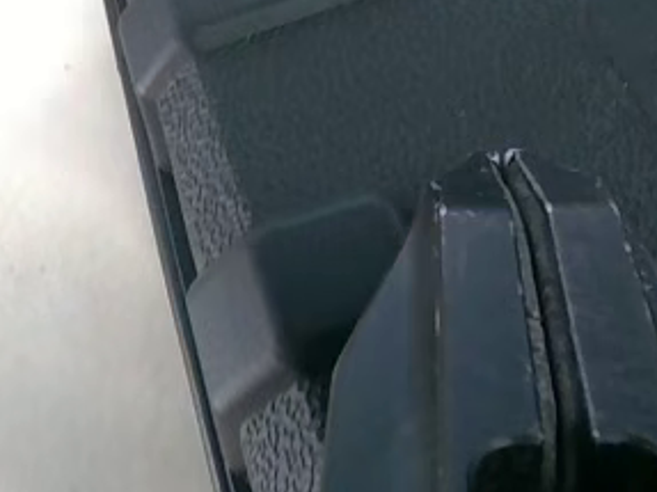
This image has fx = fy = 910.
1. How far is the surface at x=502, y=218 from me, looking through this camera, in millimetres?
The z-distance from the camera to the surface at x=502, y=218 is 80 millimetres.
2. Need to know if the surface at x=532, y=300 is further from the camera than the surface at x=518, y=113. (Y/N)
N
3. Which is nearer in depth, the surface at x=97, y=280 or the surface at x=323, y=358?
Between the surface at x=97, y=280 and the surface at x=323, y=358, the one that comes first in depth is the surface at x=323, y=358.
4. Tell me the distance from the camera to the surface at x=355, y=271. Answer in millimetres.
From the lens, the surface at x=355, y=271 is about 96 millimetres away.
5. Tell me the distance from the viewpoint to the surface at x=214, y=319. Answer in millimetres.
The image puts the surface at x=214, y=319 at a depth of 101 millimetres.
